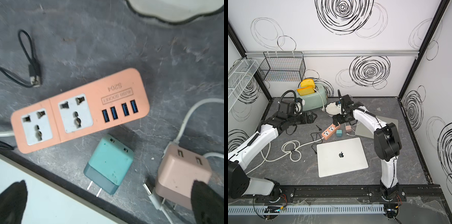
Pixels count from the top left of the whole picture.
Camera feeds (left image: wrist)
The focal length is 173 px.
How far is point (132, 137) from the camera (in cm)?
20.7
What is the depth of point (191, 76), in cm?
19.3
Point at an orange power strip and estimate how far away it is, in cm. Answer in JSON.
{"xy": [81, 110], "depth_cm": 18.8}
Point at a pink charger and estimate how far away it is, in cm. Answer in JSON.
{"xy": [180, 173], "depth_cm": 16.7}
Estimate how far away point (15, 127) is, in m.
0.20
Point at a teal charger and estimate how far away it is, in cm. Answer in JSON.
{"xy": [109, 162], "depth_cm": 18.6}
